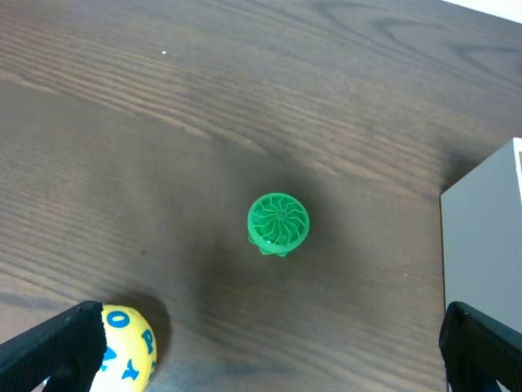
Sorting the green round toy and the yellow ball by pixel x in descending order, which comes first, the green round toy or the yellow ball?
The green round toy
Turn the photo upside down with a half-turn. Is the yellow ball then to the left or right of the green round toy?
Right
